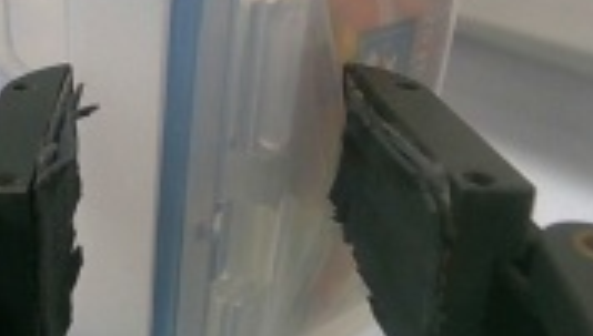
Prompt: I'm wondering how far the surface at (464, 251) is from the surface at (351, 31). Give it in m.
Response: 0.041

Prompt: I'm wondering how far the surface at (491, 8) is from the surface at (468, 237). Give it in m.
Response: 0.239

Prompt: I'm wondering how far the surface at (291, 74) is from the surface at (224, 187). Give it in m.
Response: 0.017

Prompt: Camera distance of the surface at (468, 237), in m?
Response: 0.077

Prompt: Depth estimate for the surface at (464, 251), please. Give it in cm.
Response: 7.8

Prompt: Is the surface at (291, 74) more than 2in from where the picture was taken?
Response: Yes.

